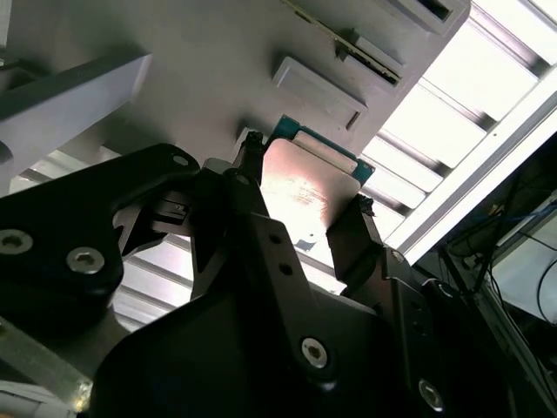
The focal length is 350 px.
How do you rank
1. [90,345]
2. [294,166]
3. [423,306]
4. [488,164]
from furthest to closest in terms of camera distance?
[488,164] > [294,166] > [423,306] > [90,345]

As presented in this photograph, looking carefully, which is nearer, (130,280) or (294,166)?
(294,166)

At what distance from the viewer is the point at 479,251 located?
120.3 centimetres

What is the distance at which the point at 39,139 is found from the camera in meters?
0.125

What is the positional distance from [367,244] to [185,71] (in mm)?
150

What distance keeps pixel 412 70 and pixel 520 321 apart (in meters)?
1.661

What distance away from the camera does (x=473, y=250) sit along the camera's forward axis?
3.956 feet

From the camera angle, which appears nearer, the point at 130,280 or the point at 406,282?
the point at 406,282

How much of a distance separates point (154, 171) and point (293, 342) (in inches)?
2.41

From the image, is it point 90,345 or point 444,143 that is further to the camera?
point 444,143

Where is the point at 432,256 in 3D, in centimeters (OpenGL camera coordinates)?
(54.4, -17.2, -120.6)

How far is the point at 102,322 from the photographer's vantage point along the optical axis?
0.064 metres

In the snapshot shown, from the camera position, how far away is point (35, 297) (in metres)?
0.056

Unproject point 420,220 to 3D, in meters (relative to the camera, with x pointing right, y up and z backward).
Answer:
(0.110, -0.010, -0.263)

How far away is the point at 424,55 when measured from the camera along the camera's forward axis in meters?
0.194

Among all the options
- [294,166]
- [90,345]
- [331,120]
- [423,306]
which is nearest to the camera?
[90,345]

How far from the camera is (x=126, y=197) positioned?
8.4 cm

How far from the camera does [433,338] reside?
0.271ft

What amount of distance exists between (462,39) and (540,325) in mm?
1711

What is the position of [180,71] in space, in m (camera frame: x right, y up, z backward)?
(-0.057, 0.081, -0.205)

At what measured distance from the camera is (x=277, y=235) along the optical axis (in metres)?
0.088

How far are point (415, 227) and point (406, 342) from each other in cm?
20.7
